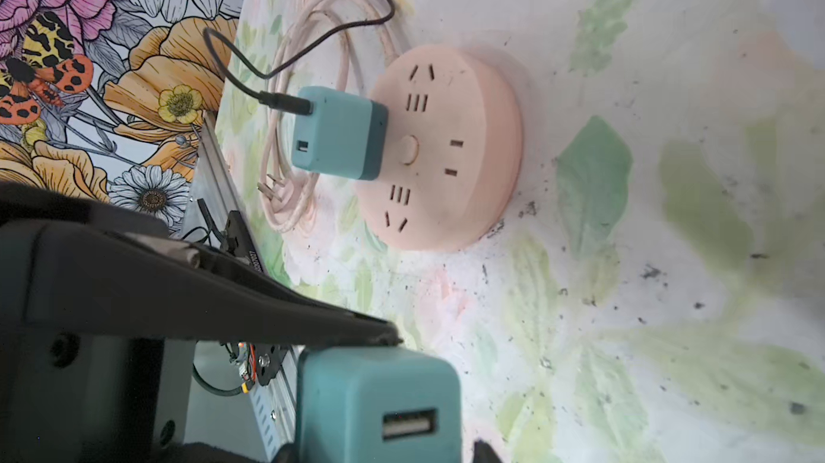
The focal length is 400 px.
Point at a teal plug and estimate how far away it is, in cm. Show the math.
Location: (338, 136)
Edges: (294, 126), (383, 139)
Apparent span = sqrt((383 - 294)^2 + (139 - 126)^2) = 90 px
Actual span ≈ 4.9 cm
Distance from the camera = focal length * actual span / apparent span = 400 * 4.9 / 90 = 21.8 cm
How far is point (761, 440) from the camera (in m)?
0.125
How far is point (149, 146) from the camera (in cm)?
60.2
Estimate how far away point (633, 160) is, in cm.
15.5
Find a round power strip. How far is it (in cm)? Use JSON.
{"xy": [437, 197], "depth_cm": 19.6}
